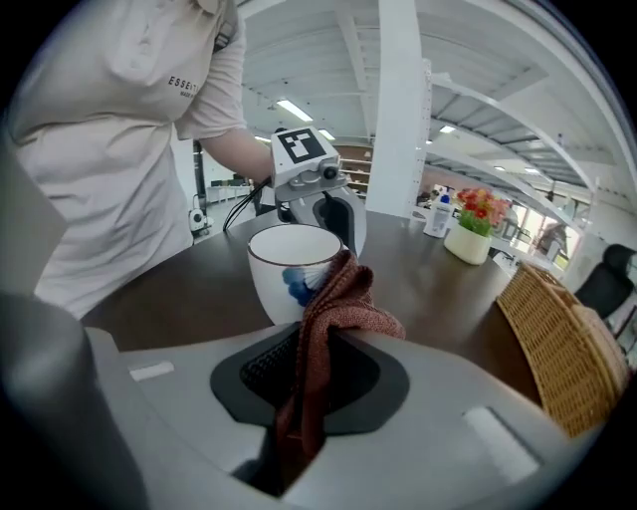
1. Camera-to-point x=431, y=325 range, in millimetres?
154
2. What's the camera depth reading for point x=295, y=203, in millimetres?
182
3. Tell me which of point x=223, y=235 and point x=256, y=151 is more distant from the lens.
point x=223, y=235
4. What's the distance to point x=230, y=240 from the camera position, in millimetres?
321
5. Depth reading at point x=252, y=233, in millimetres?
362
6. Checking: how far is point x=310, y=217 from my camera right now, in millimetres?
177
